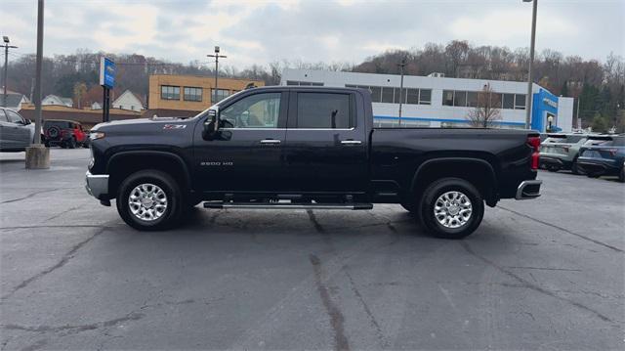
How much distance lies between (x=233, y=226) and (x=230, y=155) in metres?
1.32

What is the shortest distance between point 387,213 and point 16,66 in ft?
212

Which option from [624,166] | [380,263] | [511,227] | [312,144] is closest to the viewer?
[380,263]

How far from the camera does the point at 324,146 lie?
7219 millimetres

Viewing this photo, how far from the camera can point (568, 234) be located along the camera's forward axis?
26.7ft

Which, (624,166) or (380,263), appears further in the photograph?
(624,166)

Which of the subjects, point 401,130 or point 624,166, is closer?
point 401,130

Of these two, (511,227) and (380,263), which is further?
(511,227)

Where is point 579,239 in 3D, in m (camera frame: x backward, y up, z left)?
(-7.80, -0.94, -3.95)

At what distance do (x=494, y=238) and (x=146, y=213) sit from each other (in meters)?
4.98

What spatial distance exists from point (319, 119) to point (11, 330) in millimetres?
4599

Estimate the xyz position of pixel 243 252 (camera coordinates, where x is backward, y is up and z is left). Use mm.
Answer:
(-6430, -941, 839)

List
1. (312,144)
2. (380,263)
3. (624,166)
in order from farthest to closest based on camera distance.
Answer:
(624,166)
(312,144)
(380,263)

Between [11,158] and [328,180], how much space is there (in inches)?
706

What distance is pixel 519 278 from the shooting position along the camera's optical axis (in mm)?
5656

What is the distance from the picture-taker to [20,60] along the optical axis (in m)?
57.5

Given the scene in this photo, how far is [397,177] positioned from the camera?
287 inches

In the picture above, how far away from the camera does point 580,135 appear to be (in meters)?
20.5

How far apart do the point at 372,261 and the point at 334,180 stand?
1.51 meters

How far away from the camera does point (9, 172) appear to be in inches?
603

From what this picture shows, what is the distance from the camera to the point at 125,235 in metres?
7.24

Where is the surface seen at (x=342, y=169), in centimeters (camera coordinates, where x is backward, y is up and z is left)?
(-725, 8, -41)

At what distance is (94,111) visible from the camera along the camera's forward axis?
74.6 metres
